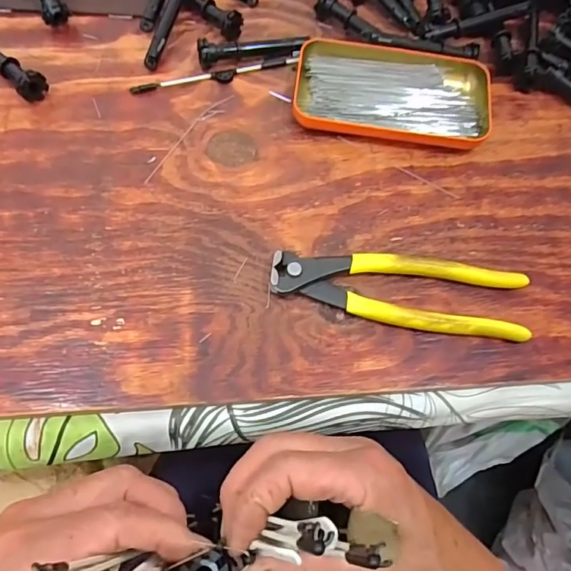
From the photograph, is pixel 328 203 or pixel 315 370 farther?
pixel 328 203

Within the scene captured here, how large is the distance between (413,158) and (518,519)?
82.4 cm

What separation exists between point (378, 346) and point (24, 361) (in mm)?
214

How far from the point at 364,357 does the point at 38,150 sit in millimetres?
267

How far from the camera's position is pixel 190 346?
0.297 meters

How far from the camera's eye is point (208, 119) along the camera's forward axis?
1.180ft

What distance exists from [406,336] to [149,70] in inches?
10.91

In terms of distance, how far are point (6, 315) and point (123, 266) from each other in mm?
75

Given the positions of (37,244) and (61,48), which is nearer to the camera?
(37,244)

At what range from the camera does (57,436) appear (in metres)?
0.291

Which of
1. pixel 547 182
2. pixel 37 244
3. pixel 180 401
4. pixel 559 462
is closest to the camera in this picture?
pixel 180 401

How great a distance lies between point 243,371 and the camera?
0.960ft

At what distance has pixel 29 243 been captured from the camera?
315 mm

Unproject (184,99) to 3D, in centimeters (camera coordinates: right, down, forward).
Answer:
(-7.7, -14.1, 36.7)

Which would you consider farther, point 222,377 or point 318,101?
point 318,101

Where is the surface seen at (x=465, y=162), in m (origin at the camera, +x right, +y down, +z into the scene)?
(0.135, -0.092, 0.363)

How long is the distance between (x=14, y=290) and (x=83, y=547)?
16.7cm

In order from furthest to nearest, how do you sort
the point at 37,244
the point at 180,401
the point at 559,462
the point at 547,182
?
the point at 559,462 > the point at 547,182 > the point at 37,244 > the point at 180,401

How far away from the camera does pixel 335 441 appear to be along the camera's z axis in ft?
0.842

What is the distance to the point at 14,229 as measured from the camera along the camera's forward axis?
31.8 cm

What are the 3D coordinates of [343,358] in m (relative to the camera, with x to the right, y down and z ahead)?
(0.036, 0.045, 0.302)

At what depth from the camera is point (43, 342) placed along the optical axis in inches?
11.49

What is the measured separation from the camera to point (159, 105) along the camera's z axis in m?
0.364
